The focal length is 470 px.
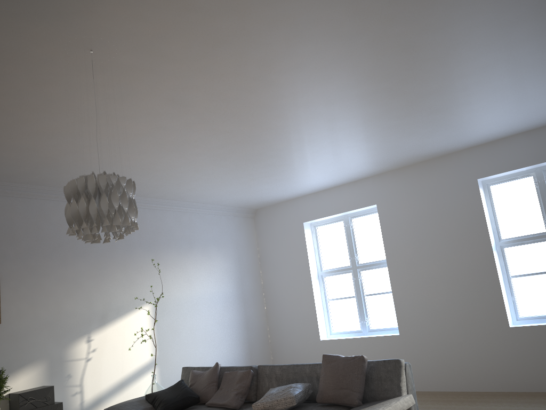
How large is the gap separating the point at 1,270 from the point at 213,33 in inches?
130

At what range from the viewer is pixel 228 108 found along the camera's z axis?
3.59 meters

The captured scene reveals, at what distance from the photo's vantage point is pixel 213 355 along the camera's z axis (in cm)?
633

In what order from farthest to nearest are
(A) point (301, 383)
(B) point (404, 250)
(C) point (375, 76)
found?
(B) point (404, 250) > (A) point (301, 383) > (C) point (375, 76)

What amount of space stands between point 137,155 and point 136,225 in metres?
2.09

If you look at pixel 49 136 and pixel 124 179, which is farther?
pixel 49 136

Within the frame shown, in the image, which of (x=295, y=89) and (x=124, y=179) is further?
(x=295, y=89)

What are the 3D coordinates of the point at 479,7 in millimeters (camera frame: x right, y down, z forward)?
(1172, -1166, 2688)

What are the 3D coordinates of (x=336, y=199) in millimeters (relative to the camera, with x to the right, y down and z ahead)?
(899, -186, 6731)

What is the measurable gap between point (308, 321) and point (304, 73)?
4.47m

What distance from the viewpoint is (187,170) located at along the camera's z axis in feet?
16.5

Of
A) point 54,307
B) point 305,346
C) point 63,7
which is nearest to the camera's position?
point 63,7

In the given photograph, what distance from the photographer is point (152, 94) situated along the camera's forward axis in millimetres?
3200

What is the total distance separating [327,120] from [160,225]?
9.60 feet

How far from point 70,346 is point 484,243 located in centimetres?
468

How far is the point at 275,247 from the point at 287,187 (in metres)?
1.33

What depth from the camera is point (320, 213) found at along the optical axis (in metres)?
6.88

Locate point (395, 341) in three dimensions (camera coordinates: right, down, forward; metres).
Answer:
(1.57, 1.66, 6.05)

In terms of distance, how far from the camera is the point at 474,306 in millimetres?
5500

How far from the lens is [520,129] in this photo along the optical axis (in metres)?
5.18

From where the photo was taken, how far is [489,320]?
5393 mm

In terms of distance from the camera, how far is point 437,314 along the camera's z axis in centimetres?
576
